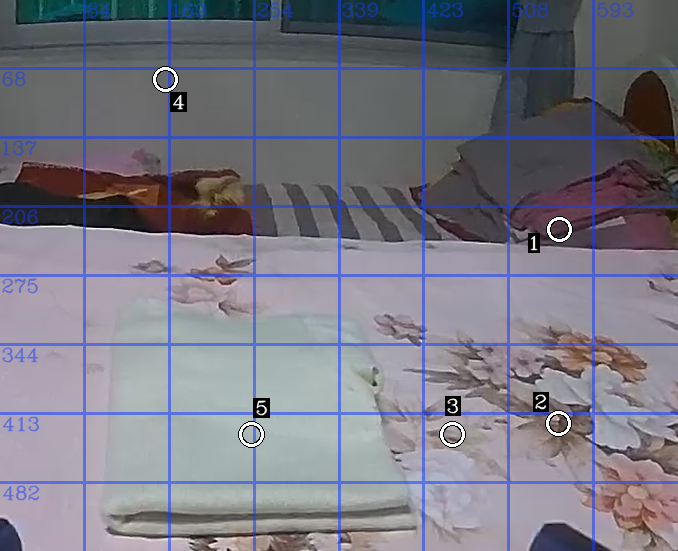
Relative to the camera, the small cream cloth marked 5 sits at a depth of 47.8 cm.
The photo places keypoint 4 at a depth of 225.6 cm.
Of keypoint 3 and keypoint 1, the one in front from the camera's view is keypoint 3.
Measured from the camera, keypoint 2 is 58.7 cm away.
